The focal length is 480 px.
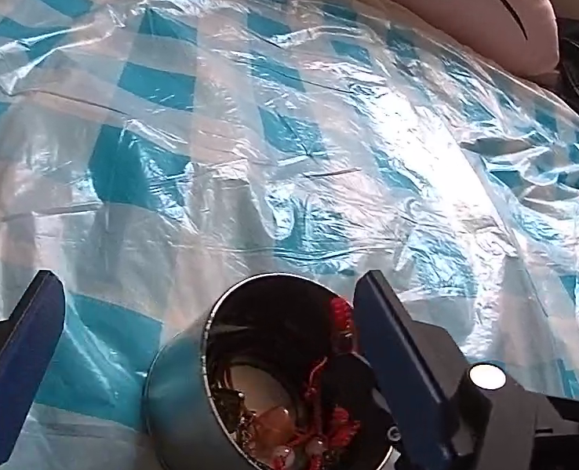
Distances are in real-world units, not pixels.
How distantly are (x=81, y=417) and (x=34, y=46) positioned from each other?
0.822ft

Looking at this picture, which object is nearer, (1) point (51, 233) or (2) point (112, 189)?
(1) point (51, 233)

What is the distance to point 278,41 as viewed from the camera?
51.1cm

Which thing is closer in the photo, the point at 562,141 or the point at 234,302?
the point at 234,302

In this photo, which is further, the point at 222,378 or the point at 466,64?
the point at 466,64

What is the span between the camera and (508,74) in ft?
2.70

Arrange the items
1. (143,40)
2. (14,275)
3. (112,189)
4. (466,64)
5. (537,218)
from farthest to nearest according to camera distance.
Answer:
1. (466,64)
2. (537,218)
3. (143,40)
4. (112,189)
5. (14,275)

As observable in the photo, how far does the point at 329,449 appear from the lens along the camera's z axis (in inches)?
7.44

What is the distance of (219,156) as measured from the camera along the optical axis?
11.73 inches

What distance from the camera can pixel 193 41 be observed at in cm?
40.8

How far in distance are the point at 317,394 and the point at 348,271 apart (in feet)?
0.34

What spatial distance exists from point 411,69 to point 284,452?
58.2 cm

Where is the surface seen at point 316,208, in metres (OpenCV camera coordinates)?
(0.018, -0.017, 0.321)

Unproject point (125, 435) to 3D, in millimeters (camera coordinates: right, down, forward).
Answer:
(-60, 80, 169)

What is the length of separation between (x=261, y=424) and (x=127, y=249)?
0.336 feet

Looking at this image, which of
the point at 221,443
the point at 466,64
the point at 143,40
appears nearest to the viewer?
the point at 221,443

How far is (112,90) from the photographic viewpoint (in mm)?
291

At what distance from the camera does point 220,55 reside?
0.42 metres

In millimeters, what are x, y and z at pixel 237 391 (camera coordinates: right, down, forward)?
(-20, 66, 196)

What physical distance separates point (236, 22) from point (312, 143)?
0.21m

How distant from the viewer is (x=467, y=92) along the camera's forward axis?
67.3 centimetres

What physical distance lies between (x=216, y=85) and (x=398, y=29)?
0.45 m

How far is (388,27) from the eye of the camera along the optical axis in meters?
0.69
